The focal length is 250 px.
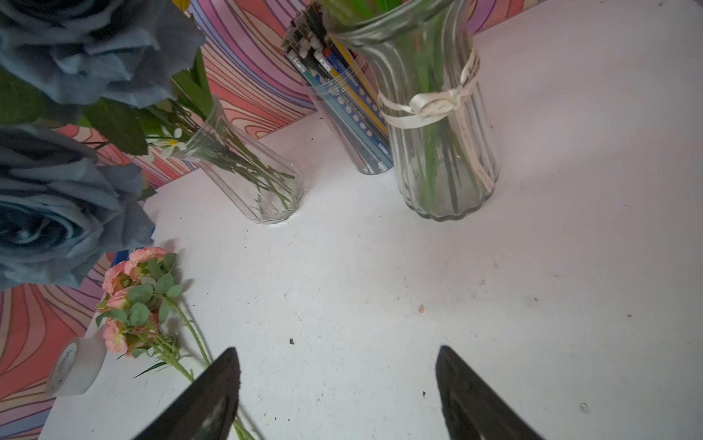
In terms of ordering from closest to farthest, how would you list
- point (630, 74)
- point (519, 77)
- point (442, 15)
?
1. point (442, 15)
2. point (630, 74)
3. point (519, 77)

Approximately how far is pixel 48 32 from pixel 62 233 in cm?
9.0

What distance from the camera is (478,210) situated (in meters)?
0.273

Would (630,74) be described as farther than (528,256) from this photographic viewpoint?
Yes

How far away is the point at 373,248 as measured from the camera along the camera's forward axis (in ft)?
1.043

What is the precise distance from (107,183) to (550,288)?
33.3 cm

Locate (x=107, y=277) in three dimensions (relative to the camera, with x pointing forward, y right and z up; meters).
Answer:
(0.504, -0.474, -0.110)

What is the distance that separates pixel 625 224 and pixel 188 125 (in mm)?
433

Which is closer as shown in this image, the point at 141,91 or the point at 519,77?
the point at 141,91

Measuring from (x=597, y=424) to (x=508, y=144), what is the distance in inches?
9.73

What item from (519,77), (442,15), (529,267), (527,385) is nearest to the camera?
(442,15)

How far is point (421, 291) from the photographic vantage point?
0.267 m

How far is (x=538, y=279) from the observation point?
223 millimetres

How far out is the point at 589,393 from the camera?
180 mm

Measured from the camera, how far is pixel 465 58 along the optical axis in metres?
0.160

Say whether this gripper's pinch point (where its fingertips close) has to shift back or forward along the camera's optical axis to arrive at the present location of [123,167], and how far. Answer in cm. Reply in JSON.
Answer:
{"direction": "forward", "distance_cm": 4.7}

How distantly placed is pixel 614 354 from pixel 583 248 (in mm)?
78

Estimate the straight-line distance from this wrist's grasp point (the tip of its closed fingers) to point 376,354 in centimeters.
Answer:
19.0

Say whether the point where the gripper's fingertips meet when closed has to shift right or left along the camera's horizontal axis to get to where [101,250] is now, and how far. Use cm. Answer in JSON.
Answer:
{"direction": "left", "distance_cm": 14.4}

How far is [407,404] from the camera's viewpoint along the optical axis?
9.06 inches

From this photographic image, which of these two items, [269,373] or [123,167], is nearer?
[123,167]

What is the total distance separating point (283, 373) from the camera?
0.996 ft

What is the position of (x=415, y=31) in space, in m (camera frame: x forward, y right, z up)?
(0.133, 0.041, 0.095)

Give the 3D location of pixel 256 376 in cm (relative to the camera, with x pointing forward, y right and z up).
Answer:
(32.0, -10.7, -19.0)

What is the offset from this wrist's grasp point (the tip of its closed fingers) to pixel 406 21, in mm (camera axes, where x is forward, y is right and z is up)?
(33, 34, 147)

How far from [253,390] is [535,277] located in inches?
13.31

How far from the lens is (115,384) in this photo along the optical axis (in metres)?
0.458
